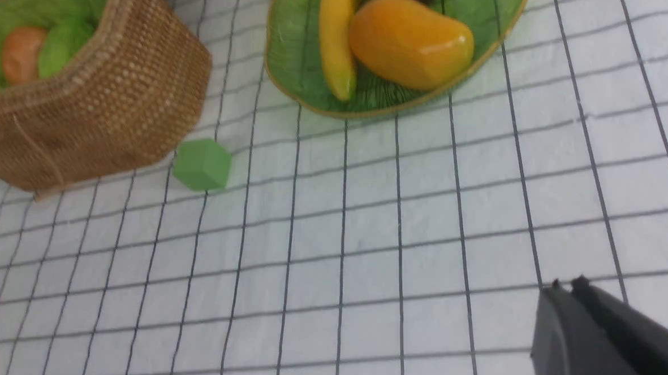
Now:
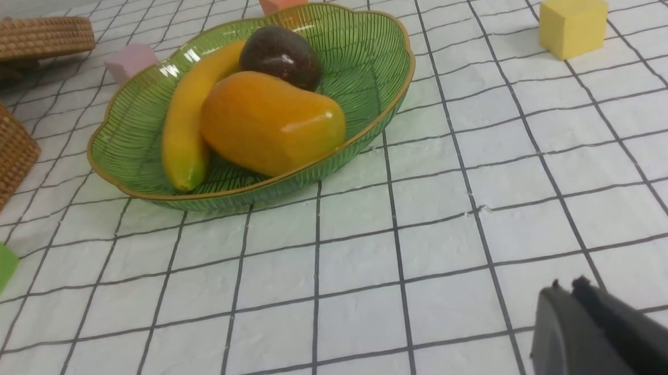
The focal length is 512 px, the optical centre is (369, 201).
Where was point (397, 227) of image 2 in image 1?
[517, 131]
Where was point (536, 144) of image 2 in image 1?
[638, 50]
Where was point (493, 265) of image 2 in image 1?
[595, 167]
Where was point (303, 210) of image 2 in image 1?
[439, 117]
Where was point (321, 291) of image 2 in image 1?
[461, 185]
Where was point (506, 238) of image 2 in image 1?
[607, 142]
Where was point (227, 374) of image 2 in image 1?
[403, 242]
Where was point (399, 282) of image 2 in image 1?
[521, 179]
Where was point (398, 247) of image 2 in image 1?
[518, 149]
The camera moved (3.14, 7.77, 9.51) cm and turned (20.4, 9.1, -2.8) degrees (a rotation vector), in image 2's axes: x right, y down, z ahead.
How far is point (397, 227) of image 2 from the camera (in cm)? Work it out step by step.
Same point in image 1: (517, 131)
Lens distortion: small
Without the rotation = (517, 131) rotated by (-20.4, -9.1, 2.8) degrees = (432, 321)
Disparity in y = 321 - 227 = 94 px
Pixels from centre = 321 - 201 = 120 px
Depth = (focal length * move down - pixels from centre * move ahead) / disparity = (512 * 7.77 - 120 * 9.51) / 94 = (3978.24 - 1141.2) / 94 = 2837.04 / 94 = 30.2 cm
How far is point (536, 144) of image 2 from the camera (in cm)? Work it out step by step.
Same point in image 1: (638, 50)
Lens distortion: small
Without the rotation = (638, 50) rotated by (-20.4, -9.1, 2.8) degrees = (536, 250)
Disparity in y = 250 - 144 = 106 px
Pixels from centre = 250 - 201 = 49 px
Depth = (focal length * move down - pixels from centre * move ahead) / disparity = (512 * 7.77 - 49 * 9.51) / 106 = (3978.24 - 465.99) / 106 = 3512.25 / 106 = 33.1 cm
